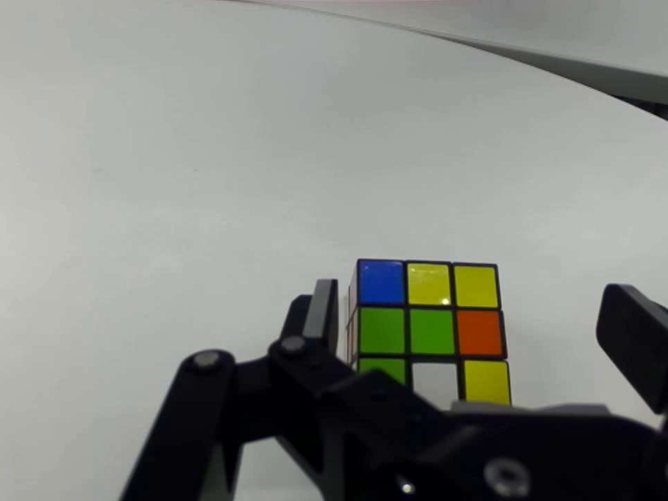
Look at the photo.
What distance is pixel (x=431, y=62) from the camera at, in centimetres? 27.4 centimetres
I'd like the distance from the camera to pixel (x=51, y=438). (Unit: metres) 0.195 metres
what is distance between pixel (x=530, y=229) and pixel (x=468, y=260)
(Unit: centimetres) 3.9 centimetres
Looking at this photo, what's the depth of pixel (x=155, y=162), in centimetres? 24.0 centimetres
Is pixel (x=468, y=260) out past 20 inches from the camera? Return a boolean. False
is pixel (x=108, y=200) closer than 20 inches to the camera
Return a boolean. True
